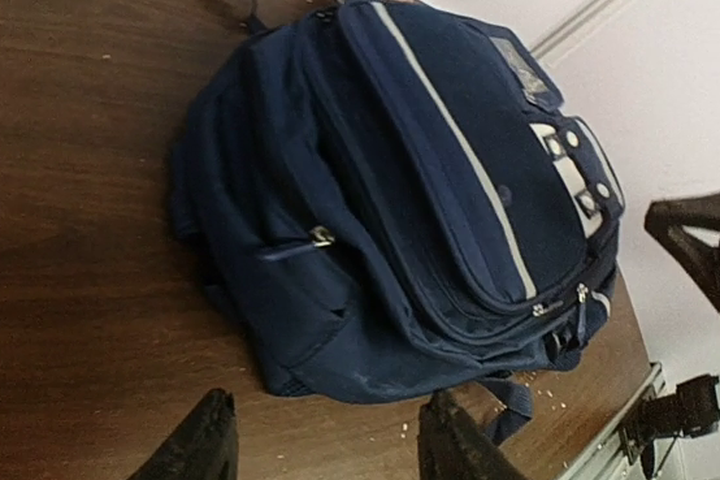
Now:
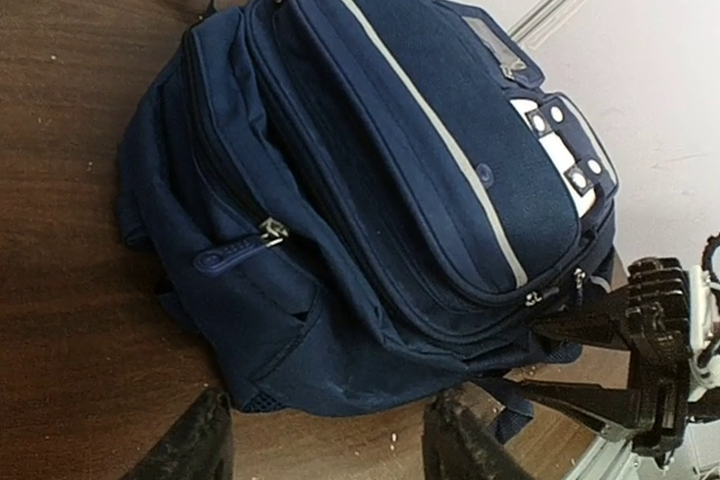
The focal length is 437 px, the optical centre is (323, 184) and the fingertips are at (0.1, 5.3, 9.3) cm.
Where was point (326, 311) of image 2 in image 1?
[360, 309]
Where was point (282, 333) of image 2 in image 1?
[321, 326]
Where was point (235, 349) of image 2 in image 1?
[276, 338]
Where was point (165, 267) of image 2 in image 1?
[218, 261]
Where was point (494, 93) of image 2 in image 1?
[516, 117]
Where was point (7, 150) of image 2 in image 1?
[63, 143]
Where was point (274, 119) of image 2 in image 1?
[325, 136]
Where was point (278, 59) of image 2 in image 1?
[327, 78]
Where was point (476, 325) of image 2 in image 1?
[489, 330]
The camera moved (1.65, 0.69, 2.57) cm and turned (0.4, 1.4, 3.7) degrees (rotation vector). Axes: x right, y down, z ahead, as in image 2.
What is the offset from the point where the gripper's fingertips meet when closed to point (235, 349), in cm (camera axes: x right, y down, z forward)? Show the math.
Same point in image 1: (276, 338)
Lens distortion: too large to triangulate
Estimated depth ≈ 18.1 cm
Right of the camera ≈ -3.9 cm
Down from the camera ≈ 7.2 cm
From the fingertips = (right, down, depth) − fingertips = (-3.9, 7.2, 18.1) − (0.1, 5.3, 9.3) = (-4.0, 1.9, 8.8) cm
Would closing now pinch that exact spot? no
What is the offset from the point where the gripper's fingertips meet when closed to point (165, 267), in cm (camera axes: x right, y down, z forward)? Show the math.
Same point in image 1: (218, 261)
Lens distortion: too large to triangulate
Estimated depth ≈ 18.9 cm
Right of the camera ≈ -7.2 cm
Down from the camera ≈ 3.8 cm
From the fingertips = (right, down, depth) − fingertips = (-7.2, 3.8, 18.9) − (0.1, 5.3, 9.3) = (-7.3, -1.5, 9.6) cm
Would closing now pinch that exact spot? no
